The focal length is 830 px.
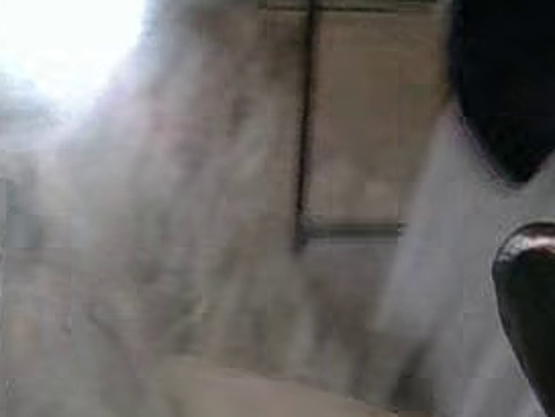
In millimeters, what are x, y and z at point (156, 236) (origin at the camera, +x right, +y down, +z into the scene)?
(-169, 37, 1154)

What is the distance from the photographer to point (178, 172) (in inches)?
49.77

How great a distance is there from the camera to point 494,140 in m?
0.585

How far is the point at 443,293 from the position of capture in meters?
0.854

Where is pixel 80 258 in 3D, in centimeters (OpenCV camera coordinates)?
(-26.4, 6.6, 110.6)

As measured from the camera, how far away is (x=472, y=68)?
1.891 ft

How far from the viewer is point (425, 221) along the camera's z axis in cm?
85.0

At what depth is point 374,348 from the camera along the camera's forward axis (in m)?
1.049

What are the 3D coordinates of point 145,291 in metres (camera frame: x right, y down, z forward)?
(-0.171, 0.106, 1.075)

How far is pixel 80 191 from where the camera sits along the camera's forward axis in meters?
1.207

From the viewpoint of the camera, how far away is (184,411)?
0.948m

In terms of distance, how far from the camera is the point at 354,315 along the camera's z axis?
3.564ft

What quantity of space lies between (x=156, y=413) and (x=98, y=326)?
0.481 feet

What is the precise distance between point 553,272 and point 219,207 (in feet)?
3.686
